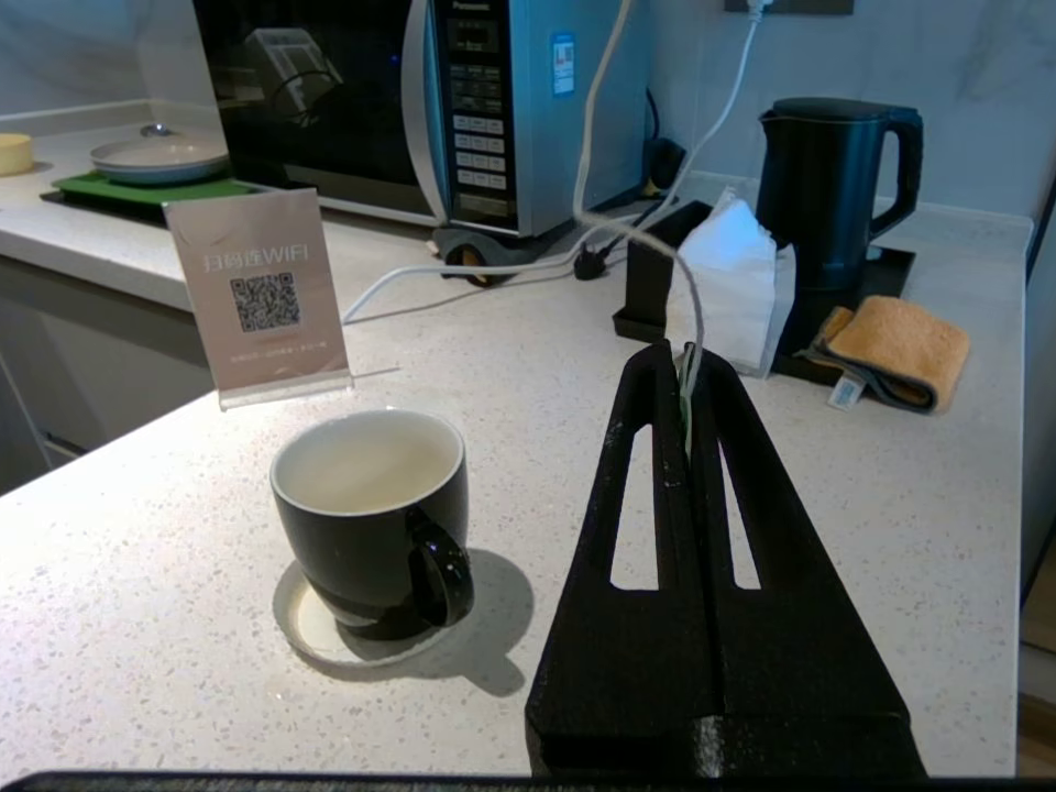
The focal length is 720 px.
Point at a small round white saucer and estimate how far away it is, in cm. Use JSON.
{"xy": [319, 639], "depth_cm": 36.5}
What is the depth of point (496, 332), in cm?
67.7
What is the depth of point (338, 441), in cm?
37.2
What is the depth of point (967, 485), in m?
0.494
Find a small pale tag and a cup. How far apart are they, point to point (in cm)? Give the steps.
Small pale tag: at (250, 243), depth ≈ 51.5 cm
Cup: at (367, 476), depth ≈ 38.2 cm
Offset across the image ≈ 20.5 cm
Depth offset = 51.5 - 38.2 = 13.3 cm
Total distance = sqrt(offset across the image^2 + depth offset^2) = sqrt(20.5^2 + 13.3^2) = 24.4 cm
